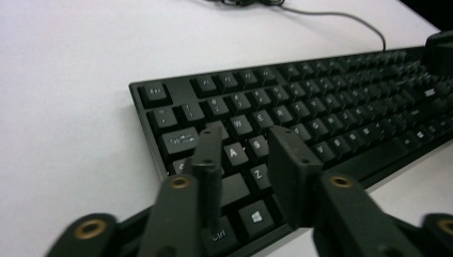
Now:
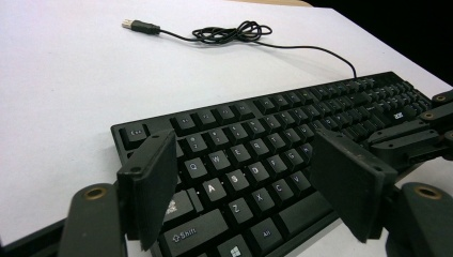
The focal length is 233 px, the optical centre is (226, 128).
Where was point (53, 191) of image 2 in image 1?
[72, 146]
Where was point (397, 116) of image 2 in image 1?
[429, 93]
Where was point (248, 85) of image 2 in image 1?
[270, 51]
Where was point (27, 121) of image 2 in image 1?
[43, 75]
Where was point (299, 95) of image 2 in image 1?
[325, 64]
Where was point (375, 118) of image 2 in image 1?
[405, 93]
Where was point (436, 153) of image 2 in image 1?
out of view
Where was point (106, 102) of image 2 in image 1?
[122, 60]
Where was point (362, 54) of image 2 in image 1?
[393, 26]
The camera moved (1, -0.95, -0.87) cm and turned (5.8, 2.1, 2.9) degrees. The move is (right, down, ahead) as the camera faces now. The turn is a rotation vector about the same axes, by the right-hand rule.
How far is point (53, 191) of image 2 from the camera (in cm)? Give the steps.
In image 1: (72, 146)
Lens distortion: small
Corrected for the turn = (72, 146) rotated by (-5.8, -2.1, -2.9) degrees = (59, 179)
Shift in y = 179 - 191 = -12 px
Pixels from centre = 179 - 128 = 51 px
Depth = (focal length * move down - pixels from centre * move ahead) / shift = (233 * (-0.95) - 51 * (-0.87)) / (-12) = (-221.35 - (-44.37)) / (-12) = -176.98 / (-12) = 14.7 cm
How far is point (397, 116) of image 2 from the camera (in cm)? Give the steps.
In image 1: (429, 93)
Lens distortion: small
Corrected for the turn = (429, 93) rotated by (-5.8, -2.1, -2.9) degrees = (411, 108)
Shift in x = 411 - 397 = 14 px
Pixels from centre = 411 - 226 = 185 px
Depth = (focal length * move right - pixels from centre * move ahead) / shift = (233 * 1 - 185 * (-0.87)) / 14 = (233 - (-160.95)) / 14 = 393.95 / 14 = 28.1 cm
